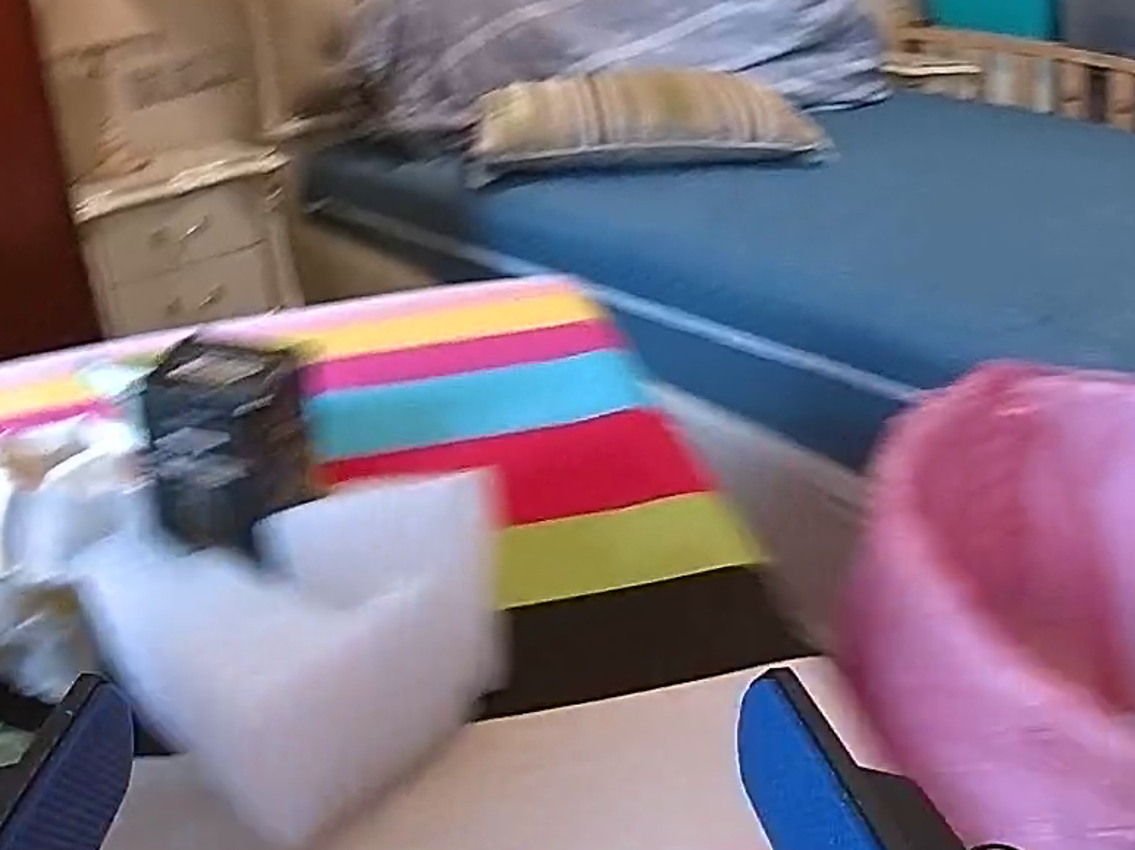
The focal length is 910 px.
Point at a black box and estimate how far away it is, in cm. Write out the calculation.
Location: (228, 447)
Opposite edges: (149, 456), (306, 434)
Span in pixels = √((306 - 149)² + (456 - 434)²) = 159 px
Physical span ≈ 4.4 cm
Depth = focal length × physical span / span in pixels = 910 × 4.4 / 159 = 25.2 cm
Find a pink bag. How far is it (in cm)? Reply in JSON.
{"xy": [1085, 552], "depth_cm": 32.1}
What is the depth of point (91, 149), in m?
1.784
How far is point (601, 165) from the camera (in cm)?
132.4
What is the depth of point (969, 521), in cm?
31.1
